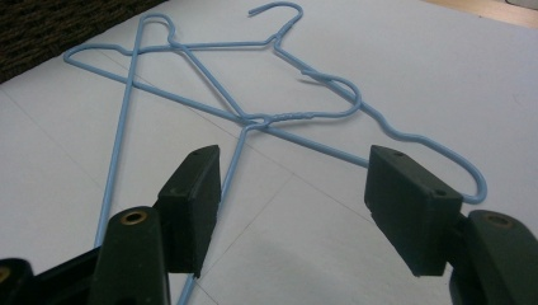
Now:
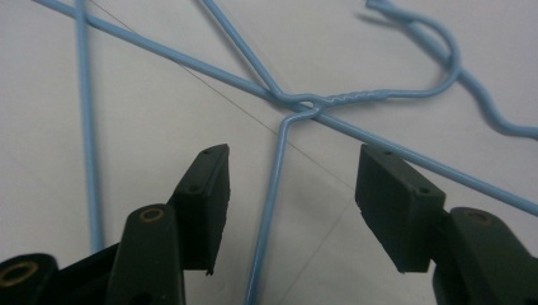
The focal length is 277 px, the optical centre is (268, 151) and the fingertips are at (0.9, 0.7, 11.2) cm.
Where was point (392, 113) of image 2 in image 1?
[318, 127]
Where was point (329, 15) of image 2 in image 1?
[279, 79]
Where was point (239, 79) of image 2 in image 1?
[219, 110]
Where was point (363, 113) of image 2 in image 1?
[298, 127]
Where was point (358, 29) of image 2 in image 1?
[298, 86]
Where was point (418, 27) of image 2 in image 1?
[335, 83]
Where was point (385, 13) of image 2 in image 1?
[313, 76]
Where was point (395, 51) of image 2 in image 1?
[320, 95]
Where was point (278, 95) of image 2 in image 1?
[242, 116]
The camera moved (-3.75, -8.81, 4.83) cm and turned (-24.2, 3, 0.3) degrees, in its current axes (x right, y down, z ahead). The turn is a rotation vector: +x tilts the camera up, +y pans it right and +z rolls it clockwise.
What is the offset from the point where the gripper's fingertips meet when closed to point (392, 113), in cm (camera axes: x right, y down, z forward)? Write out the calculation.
In image 1: (318, 127)
Lens distortion: small
Without the rotation = (318, 127) rotated by (24.2, -3, -0.3) degrees = (308, -3)
Disparity in y = -3 - 113 = -116 px
Pixels from centre = -3 - 151 = -154 px
Depth = (focal length · move down - pixels from centre · move ahead) / disparity = (277 · (-8.81) - (-154) · 4.83) / (-116) = (-2440.37 - (-743.82)) / (-116) = -1696.55 / (-116) = 14.6 cm
Right of the camera = (x - centre x) · depth / focal length = (392 - 268) · 14.6 / 277 = 6.5 cm
Down from the camera = (y - centre y) · depth / focal length = (113 - 151) · 14.6 / 277 = -2.0 cm
From the fingertips = (right, down, depth) - fingertips = (6.5, -2.0, 14.6) - (0.9, 0.7, 11.2) = (5.6, -2.7, 3.4) cm
Between the fingers? no
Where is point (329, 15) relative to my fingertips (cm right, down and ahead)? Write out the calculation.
In image 1: (279, 79)
Lens distortion: small
Without the rotation = (279, 79) rotated by (24.2, -3, -0.3) degrees = (264, -71)
Disparity in y = -71 - 15 = -86 px
Pixels from centre = -71 - 151 = -222 px
Depth = (focal length · move down - pixels from centre · move ahead) / disparity = (277 · (-8.81) - (-222) · 4.83) / (-86) = (-2440.37 - (-1072.26)) / (-86) = -1368.11 / (-86) = 15.9 cm
Right of the camera = (x - centre x) · depth / focal length = (329 - 268) · 15.9 / 277 = 3.5 cm
Down from the camera = (y - centre y) · depth / focal length = (15 - 151) · 15.9 / 277 = -7.8 cm
From the fingertips = (right, down, depth) - fingertips = (3.5, -7.8, 15.9) - (0.9, 0.7, 11.2) = (2.6, -8.5, 4.7) cm
Between the fingers? no
